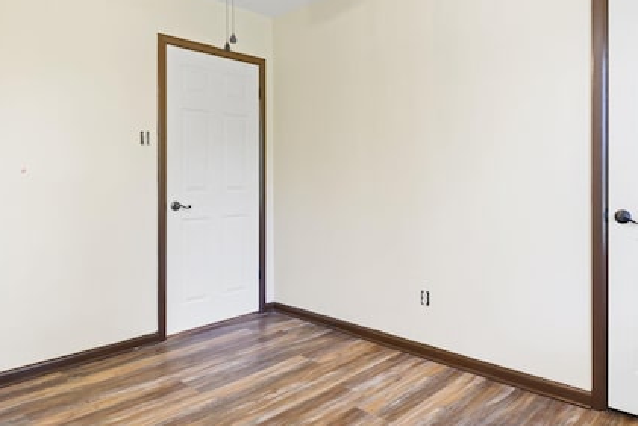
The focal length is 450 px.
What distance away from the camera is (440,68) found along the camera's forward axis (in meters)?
2.80

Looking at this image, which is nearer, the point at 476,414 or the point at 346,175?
the point at 476,414

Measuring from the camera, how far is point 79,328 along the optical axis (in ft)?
10.2

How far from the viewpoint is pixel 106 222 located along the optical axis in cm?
320

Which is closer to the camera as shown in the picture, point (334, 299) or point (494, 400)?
point (494, 400)

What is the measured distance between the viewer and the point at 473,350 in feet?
9.03

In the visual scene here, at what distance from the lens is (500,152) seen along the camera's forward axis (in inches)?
99.8

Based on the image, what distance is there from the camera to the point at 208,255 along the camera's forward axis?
12.3ft

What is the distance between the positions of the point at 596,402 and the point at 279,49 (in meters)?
3.44

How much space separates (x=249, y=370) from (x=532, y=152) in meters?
2.14

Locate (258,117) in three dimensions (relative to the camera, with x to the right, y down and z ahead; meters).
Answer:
(-0.52, -0.84, 3.99)

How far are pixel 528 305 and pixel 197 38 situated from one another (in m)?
3.02

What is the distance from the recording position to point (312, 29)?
365cm

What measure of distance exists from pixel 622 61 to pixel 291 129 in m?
2.52

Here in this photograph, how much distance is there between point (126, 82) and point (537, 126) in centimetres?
269

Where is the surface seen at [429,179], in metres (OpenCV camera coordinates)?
(0.73, -0.22, 2.91)

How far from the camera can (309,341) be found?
133 inches

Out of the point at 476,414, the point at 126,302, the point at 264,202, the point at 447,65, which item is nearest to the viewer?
the point at 476,414

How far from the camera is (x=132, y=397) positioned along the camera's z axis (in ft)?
8.62

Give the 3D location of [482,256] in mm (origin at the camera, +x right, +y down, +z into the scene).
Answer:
(995, 262, 2675)

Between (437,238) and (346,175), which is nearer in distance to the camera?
(437,238)

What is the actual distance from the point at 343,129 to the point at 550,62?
1.58m

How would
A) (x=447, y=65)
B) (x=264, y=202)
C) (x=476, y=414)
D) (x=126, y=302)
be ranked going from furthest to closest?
(x=264, y=202), (x=126, y=302), (x=447, y=65), (x=476, y=414)
